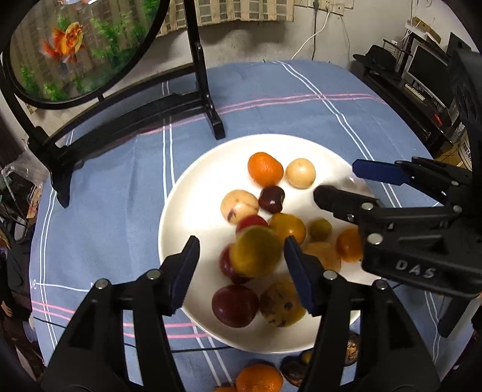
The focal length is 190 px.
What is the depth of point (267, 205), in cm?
19.7
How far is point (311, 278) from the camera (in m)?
0.07
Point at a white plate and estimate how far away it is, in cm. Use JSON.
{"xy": [191, 211], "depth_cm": 20.5}
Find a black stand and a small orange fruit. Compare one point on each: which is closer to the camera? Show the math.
Black stand: at (87, 146), depth ~ 25.5 cm
Small orange fruit: at (265, 169), depth ~ 20.2 cm
Compare the depths: 20.2 < 25.5
Answer: small orange fruit
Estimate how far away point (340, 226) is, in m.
0.20
